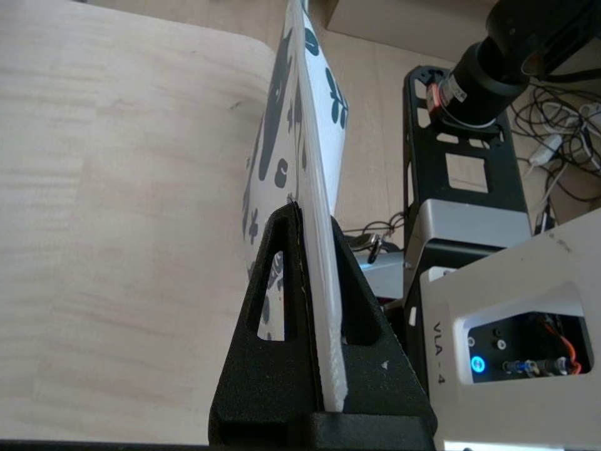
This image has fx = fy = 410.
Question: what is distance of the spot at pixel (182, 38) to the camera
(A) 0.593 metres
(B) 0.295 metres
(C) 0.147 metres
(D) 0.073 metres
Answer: B

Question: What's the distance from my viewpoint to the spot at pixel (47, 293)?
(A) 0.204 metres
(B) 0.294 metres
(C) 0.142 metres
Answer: A

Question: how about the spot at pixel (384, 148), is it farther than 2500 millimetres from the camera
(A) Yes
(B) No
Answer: B

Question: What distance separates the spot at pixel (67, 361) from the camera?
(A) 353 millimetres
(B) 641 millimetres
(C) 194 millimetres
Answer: C

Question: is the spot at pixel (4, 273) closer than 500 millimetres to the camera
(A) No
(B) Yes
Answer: B

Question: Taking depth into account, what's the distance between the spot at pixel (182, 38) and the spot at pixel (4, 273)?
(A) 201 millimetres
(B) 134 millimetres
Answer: A

